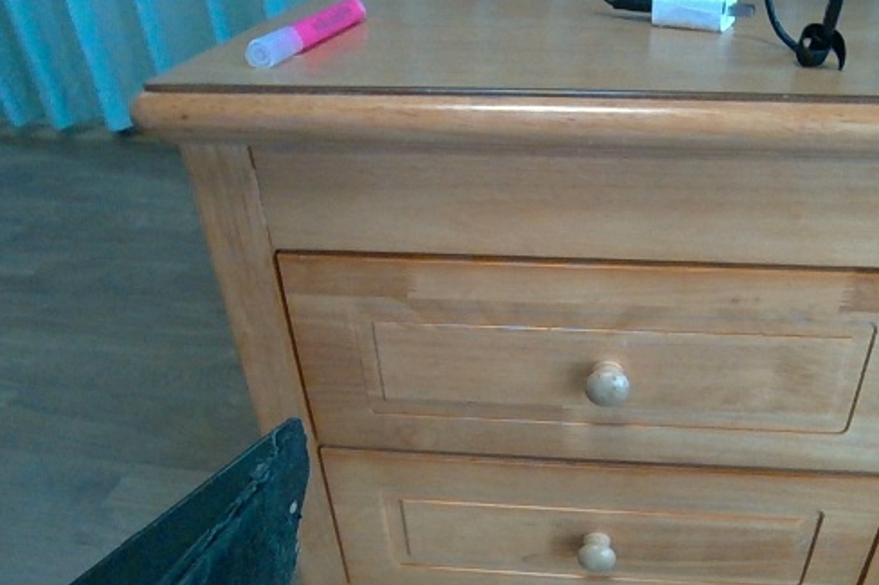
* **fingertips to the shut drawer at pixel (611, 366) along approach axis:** 25.0cm.
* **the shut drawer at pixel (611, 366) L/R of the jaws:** Right.
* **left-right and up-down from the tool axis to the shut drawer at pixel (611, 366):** 3.7cm to the right; 17.7cm down.
